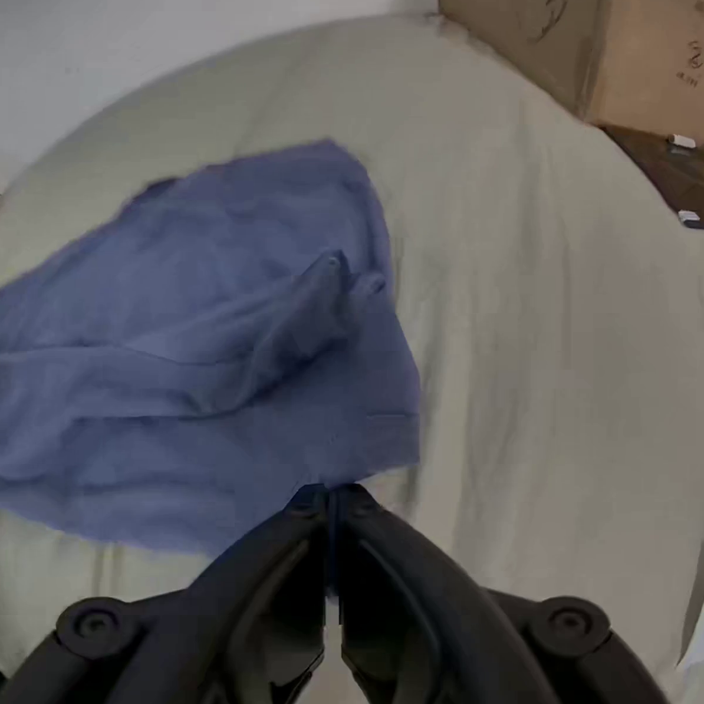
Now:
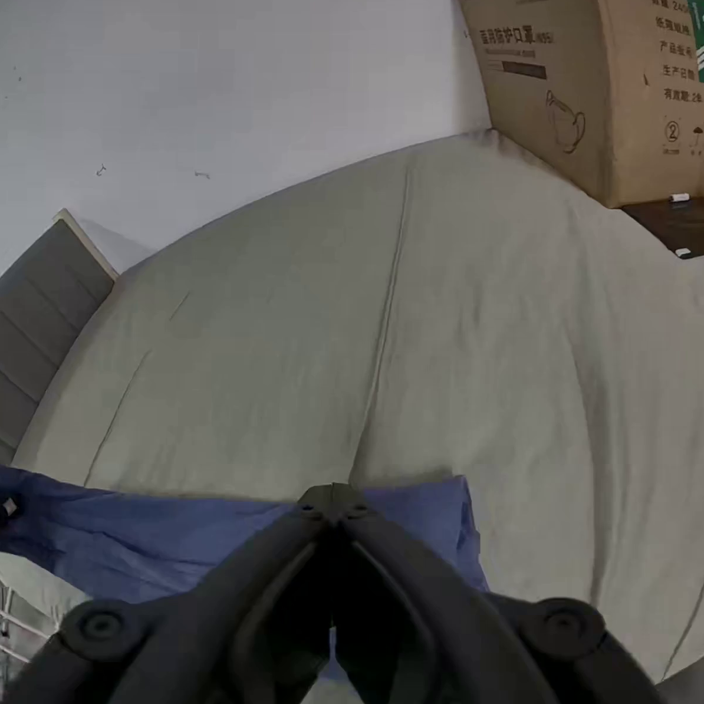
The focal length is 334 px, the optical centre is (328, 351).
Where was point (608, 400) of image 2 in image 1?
[512, 489]
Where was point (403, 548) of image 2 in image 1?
on the gripper
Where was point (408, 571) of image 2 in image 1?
on the gripper
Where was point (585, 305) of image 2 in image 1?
[517, 276]
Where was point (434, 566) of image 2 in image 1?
on the gripper
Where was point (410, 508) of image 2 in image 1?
hidden
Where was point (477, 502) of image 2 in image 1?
hidden
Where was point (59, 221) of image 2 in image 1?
out of view
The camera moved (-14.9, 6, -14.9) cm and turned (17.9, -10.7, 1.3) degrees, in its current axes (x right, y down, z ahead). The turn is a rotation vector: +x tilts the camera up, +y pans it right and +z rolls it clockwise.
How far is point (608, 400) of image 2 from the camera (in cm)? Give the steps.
Same point in image 1: (512, 489)
Lens distortion: too large to triangulate
Depth by eye ≈ 24.6 cm
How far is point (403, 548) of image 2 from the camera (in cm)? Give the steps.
Same point in image 1: it moves with the camera, so can't triangulate
Depth by eye ≈ 7.2 cm
